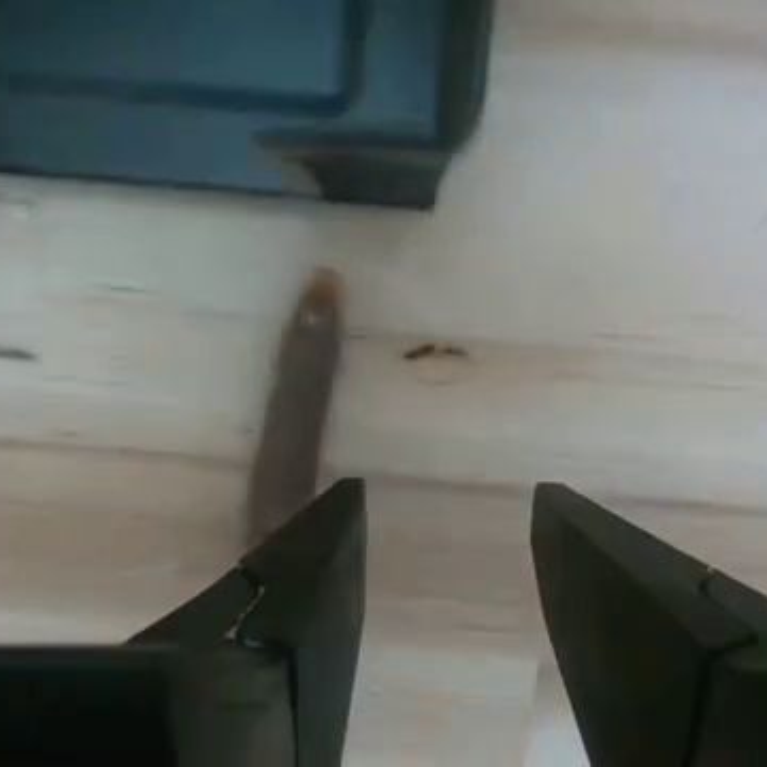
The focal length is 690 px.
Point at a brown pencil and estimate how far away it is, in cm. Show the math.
Position in the image: (292, 405)
Edges: (267, 404), (326, 415)
Span in pixels = √((326 - 267)² + (415 - 404)²) = 60 px
Physical span ≈ 1.1 cm
Distance = focal length × physical span / span in pixels = 690 × 1.1 / 60 = 12.7 cm
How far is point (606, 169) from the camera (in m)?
0.12
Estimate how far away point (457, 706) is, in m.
0.14
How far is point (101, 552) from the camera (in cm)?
13.0
